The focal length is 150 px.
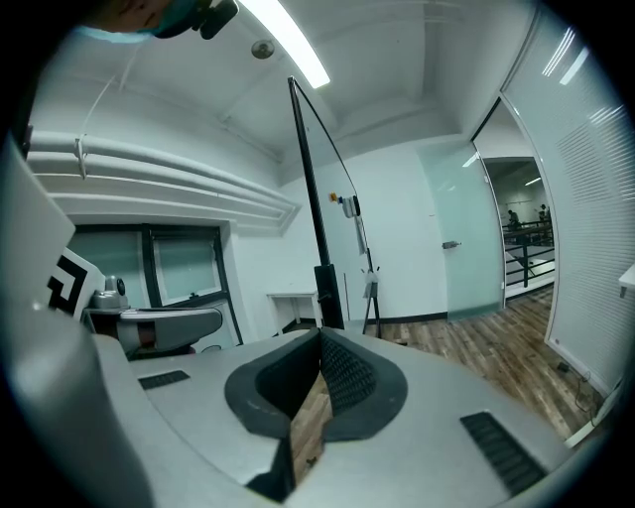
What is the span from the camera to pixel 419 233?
5.605 ft

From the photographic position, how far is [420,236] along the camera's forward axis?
1705 millimetres

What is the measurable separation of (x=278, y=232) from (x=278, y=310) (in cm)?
131.8

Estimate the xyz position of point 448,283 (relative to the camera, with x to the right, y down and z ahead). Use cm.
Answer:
(167.3, 37.6, 156.0)

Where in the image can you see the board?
(309, 170)

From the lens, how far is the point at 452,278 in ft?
5.028

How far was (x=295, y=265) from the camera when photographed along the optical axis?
2.594 metres

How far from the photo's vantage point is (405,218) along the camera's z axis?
177.2cm

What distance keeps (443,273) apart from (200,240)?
3147 millimetres

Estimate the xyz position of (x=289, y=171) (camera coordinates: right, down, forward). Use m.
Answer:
(-0.563, -1.558, 2.571)

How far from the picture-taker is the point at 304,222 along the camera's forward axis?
2443 mm

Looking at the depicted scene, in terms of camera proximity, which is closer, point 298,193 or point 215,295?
point 215,295

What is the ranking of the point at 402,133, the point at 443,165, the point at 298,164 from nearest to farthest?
the point at 443,165
the point at 402,133
the point at 298,164

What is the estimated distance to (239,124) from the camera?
1701 mm

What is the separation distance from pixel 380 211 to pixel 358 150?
1.050 m

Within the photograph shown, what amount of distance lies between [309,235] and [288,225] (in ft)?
1.511

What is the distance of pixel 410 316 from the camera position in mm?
1842

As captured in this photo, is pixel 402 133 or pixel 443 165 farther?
pixel 402 133
